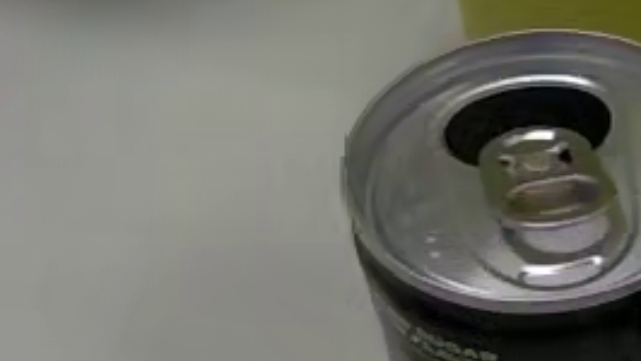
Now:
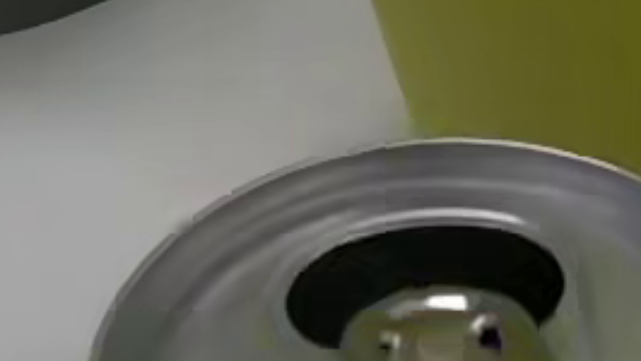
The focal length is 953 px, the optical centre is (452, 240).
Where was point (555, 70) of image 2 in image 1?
out of view
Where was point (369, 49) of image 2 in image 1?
out of view
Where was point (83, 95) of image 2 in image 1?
[194, 18]
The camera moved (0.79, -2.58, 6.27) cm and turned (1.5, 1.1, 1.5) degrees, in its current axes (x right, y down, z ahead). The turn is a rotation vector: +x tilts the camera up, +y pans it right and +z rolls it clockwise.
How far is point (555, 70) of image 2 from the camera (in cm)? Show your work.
In image 1: out of view, so can't triangulate
Depth ≈ 15.6 cm
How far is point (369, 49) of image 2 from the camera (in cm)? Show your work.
In image 1: out of view, so can't triangulate
Depth ≈ 28.0 cm
